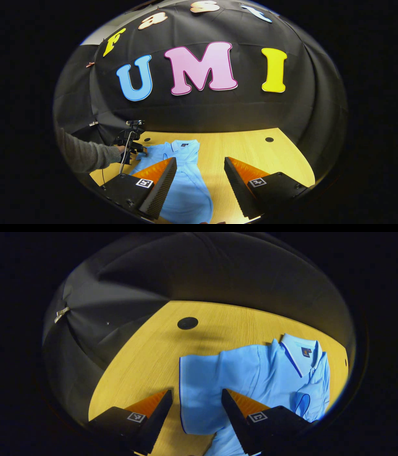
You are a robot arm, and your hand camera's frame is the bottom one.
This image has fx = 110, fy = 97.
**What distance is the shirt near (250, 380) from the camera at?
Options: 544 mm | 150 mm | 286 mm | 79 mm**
150 mm

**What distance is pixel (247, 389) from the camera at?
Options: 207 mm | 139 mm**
139 mm

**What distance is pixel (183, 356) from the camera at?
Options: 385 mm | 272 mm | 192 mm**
192 mm

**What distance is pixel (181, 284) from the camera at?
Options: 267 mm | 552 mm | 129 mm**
267 mm

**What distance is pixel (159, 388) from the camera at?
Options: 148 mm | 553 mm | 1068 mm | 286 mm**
148 mm

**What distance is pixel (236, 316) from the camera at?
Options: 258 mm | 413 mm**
258 mm

